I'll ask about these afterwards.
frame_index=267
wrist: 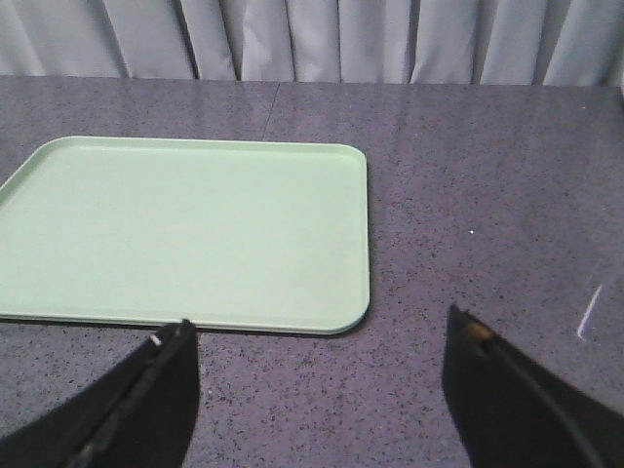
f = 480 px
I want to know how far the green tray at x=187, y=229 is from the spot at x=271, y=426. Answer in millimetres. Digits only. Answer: 210
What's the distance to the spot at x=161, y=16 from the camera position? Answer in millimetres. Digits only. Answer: 682
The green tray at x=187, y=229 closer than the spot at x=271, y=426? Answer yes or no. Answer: No.
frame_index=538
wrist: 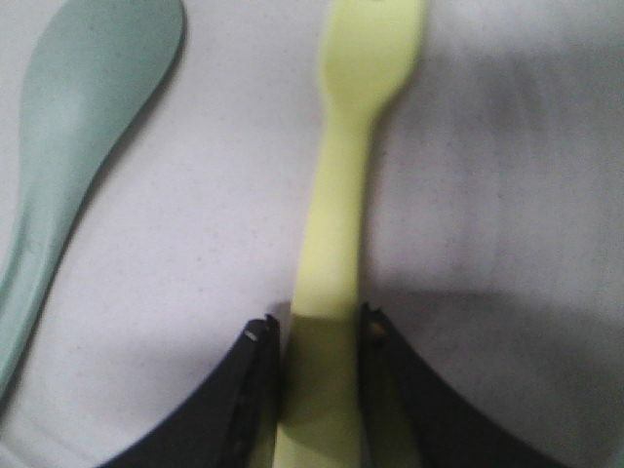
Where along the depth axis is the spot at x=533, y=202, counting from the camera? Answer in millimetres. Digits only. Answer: 128
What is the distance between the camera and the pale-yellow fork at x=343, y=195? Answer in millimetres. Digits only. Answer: 127
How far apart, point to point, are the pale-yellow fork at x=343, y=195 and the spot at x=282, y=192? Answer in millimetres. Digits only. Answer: 19
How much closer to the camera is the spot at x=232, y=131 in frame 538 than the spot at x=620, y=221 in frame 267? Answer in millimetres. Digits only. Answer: 323
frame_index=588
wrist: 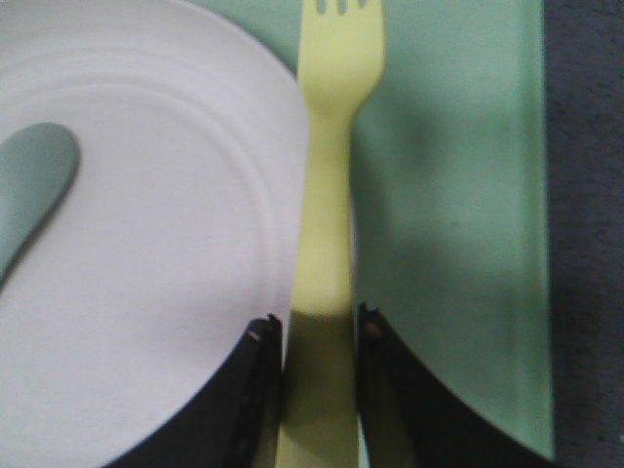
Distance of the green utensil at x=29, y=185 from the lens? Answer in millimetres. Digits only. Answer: 191
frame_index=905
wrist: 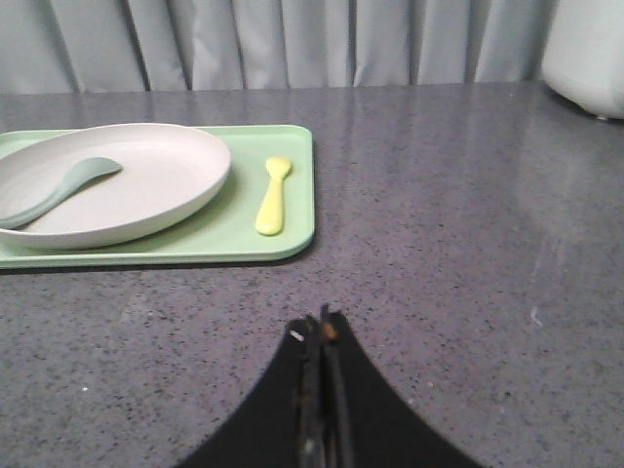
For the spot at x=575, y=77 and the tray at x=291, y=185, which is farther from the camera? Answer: spot at x=575, y=77
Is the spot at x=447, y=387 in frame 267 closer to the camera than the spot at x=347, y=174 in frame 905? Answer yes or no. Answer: Yes.
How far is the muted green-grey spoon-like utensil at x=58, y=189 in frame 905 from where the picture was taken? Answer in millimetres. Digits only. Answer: 448
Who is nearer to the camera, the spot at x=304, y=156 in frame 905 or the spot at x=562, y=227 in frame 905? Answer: spot at x=562, y=227 in frame 905
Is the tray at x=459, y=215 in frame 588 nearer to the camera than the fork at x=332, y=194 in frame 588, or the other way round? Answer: fork
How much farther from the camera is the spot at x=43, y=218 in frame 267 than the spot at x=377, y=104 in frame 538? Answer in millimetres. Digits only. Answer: 346
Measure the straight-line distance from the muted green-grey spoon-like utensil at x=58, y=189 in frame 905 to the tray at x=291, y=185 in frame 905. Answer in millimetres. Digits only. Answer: 216
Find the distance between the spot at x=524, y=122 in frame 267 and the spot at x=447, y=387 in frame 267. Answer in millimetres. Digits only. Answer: 580
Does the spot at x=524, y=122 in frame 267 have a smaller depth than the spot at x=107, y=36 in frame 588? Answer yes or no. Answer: No.
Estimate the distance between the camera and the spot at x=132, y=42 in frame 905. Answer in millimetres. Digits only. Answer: 729
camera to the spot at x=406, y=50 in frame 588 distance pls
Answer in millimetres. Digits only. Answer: 213
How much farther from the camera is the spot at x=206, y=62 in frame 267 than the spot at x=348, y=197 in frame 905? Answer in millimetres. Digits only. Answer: 275
